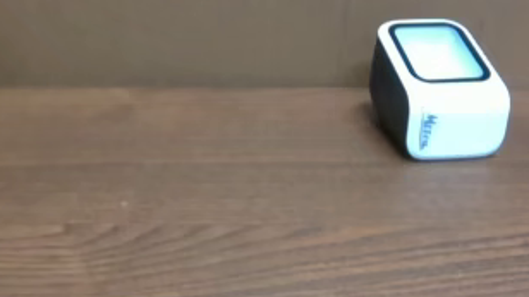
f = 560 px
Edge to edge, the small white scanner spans 0.117 metres.
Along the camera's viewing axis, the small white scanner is 0.458 metres out.
